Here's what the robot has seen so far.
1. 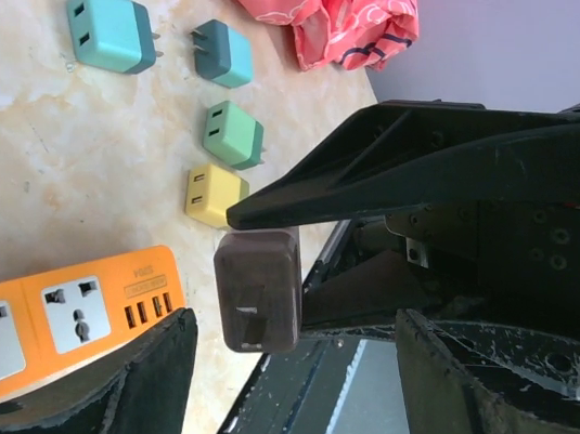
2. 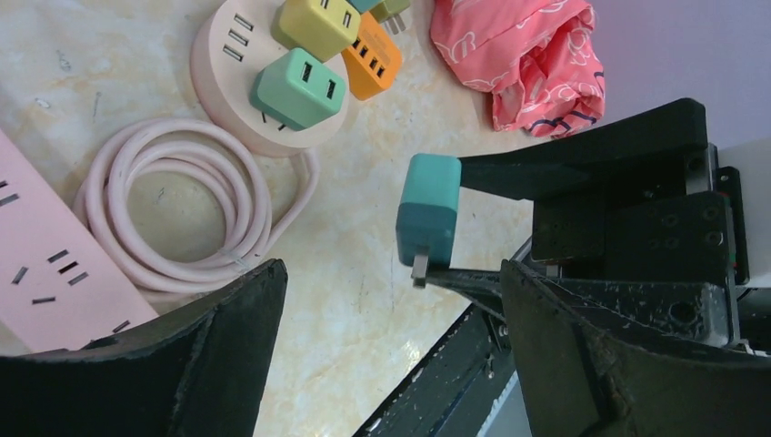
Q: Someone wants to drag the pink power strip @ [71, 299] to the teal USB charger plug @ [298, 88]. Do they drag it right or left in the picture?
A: right
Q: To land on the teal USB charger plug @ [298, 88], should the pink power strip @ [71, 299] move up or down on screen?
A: up
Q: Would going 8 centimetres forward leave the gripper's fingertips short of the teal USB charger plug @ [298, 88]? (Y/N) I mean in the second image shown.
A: Y
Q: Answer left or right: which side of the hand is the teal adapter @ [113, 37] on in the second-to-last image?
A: left
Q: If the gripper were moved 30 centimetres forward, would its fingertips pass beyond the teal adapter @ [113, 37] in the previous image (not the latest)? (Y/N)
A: Y
